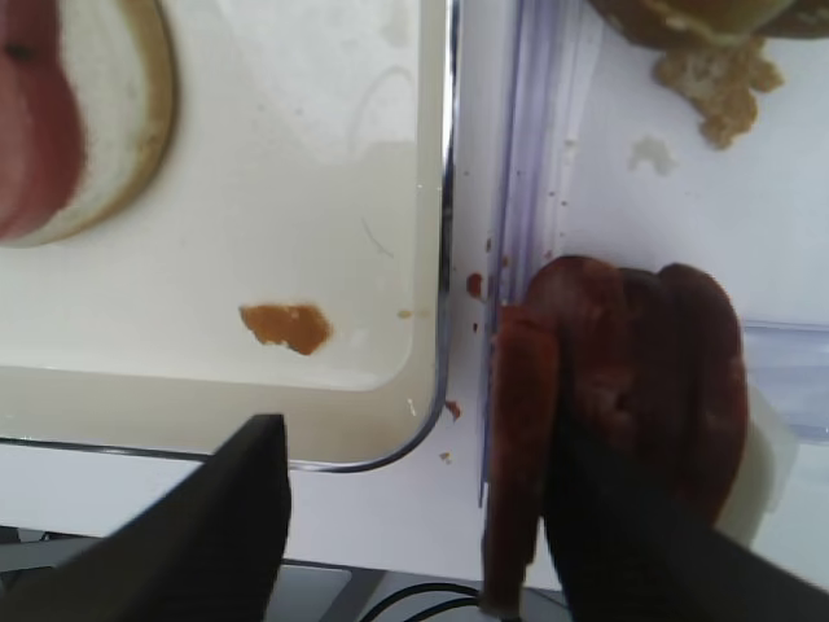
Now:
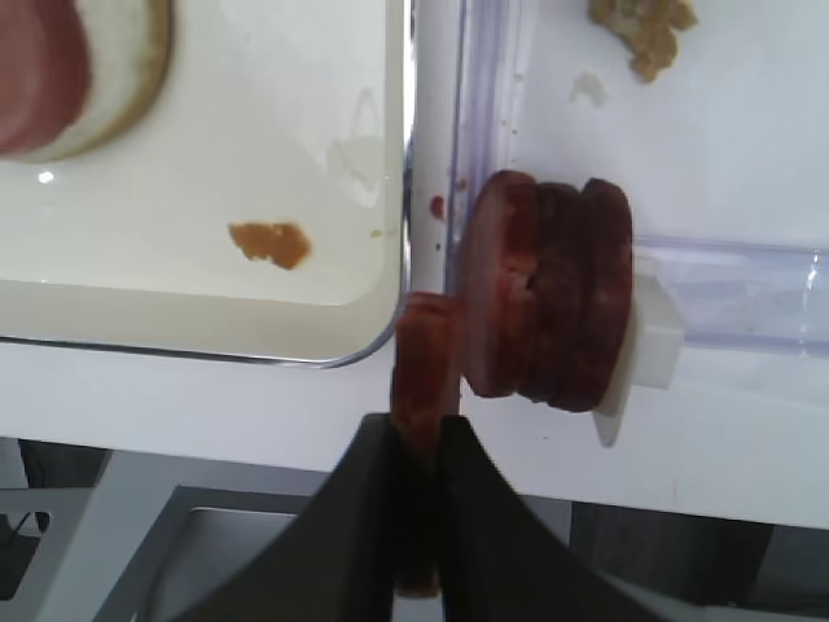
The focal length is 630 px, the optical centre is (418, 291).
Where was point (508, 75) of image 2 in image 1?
[557, 143]
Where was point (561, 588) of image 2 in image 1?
on the gripper
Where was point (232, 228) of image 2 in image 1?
[243, 311]
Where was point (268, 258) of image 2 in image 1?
[284, 342]
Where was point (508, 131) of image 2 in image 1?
[556, 202]
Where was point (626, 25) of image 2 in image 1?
[698, 87]
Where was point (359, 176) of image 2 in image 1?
[387, 254]
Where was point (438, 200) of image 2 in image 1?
[476, 277]
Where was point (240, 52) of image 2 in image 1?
[252, 122]
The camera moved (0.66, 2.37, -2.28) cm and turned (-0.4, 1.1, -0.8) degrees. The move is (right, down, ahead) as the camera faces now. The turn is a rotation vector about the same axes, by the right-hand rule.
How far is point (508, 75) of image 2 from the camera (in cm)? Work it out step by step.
Match in image 1: (557, 143)
Lens distortion: small
Without the rotation = (557, 143) rotated by (0.4, -1.1, 0.8) degrees = (547, 141)
Shift in y = 141 − 75 = 66 px
Pixels from centre = 141 − 291 = -150 px
Depth = (focal length × move down − pixels from centre × move ahead) ÷ shift = (630 × 2.37 − (-150) × (-2.28)) ÷ 66 = (1493.1 − 342) ÷ 66 = 1151.1 ÷ 66 = 17.4 cm
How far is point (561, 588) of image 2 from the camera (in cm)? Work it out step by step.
Match in image 1: it moves with the camera, so can't triangulate
Depth by eye ≈ 6.6 cm
